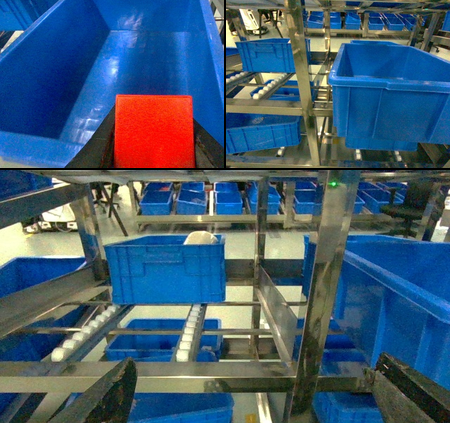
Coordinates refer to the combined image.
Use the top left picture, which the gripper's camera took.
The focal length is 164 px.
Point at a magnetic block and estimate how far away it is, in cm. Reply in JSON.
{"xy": [153, 131], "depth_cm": 7.1}
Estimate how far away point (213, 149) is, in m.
0.064
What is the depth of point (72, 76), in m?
0.454
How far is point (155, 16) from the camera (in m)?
0.533
